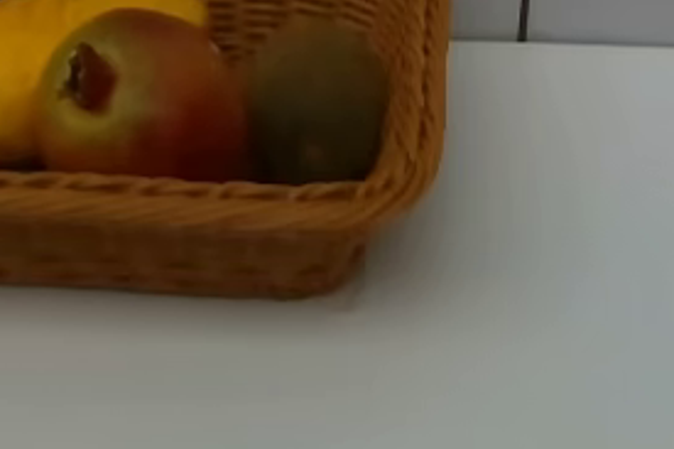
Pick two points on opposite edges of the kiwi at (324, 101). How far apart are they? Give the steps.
Actual span: about 5.2 cm
Edges: (248, 101), (386, 101)
Apparent span = 386 - 248 = 138 px
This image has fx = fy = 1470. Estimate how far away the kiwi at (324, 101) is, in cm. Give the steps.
Distance from the camera = focal length * actual span / apparent span = 1470 * 5.2 / 138 = 55.4 cm
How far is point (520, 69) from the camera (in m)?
0.667
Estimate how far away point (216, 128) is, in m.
0.529
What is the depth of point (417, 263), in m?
0.575
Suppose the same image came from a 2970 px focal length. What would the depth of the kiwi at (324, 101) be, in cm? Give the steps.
Distance from the camera = focal length * actual span / apparent span = 2970 * 5.2 / 138 = 111.9 cm
